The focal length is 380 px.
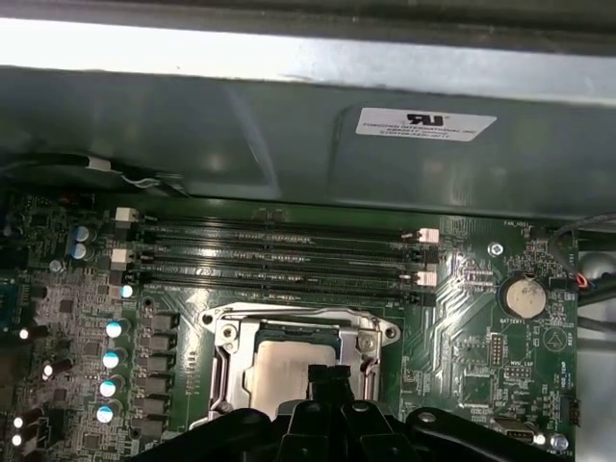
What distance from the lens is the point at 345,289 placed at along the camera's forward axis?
0.195 meters

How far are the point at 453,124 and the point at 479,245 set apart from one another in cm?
12.6

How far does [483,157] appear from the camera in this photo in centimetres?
11.2

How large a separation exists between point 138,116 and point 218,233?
98mm

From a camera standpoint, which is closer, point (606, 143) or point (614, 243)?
point (606, 143)

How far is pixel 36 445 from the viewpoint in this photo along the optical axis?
7.48 inches

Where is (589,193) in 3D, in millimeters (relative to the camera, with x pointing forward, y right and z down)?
(147, 111, -16)

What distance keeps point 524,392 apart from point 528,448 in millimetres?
120

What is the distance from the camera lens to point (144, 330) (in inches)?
7.68

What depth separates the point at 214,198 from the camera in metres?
0.202

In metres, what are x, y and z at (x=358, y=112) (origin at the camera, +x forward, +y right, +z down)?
(0.087, 0.012, -0.028)

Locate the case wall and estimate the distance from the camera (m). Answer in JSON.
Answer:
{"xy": [423, 124], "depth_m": 0.091}

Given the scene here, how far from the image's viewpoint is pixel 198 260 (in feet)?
0.647

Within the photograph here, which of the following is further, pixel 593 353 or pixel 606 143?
pixel 593 353

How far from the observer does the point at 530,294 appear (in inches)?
7.47

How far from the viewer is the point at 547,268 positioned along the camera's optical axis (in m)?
0.197

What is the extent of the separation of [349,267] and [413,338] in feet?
0.159

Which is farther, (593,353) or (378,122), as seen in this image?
(593,353)
